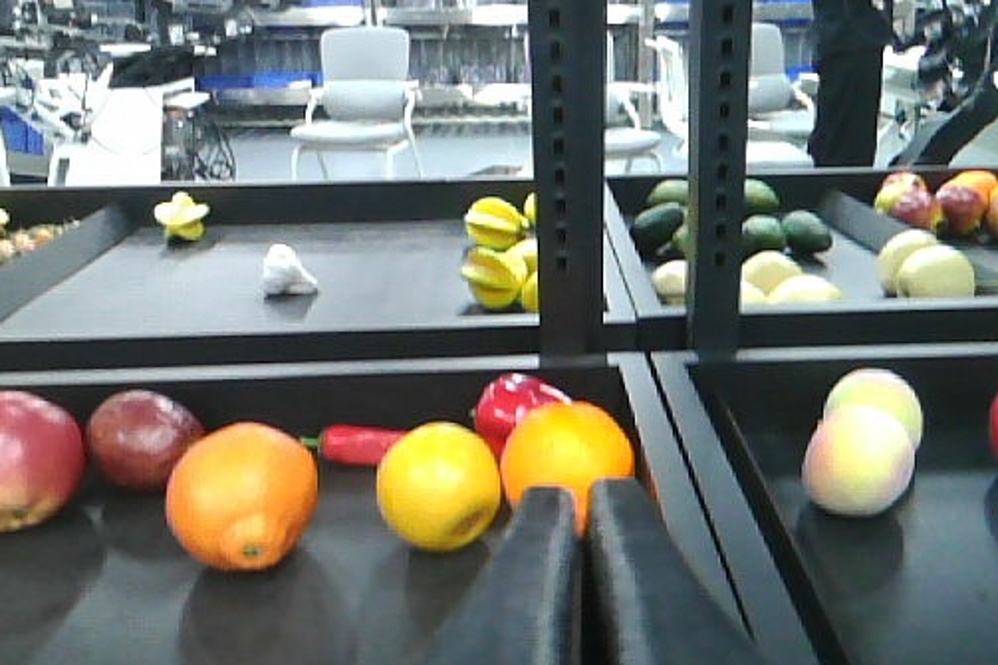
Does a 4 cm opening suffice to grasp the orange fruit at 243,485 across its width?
No

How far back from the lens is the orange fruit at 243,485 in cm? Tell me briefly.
From the viewpoint of this photo, the orange fruit at 243,485 is 62.2 cm away.

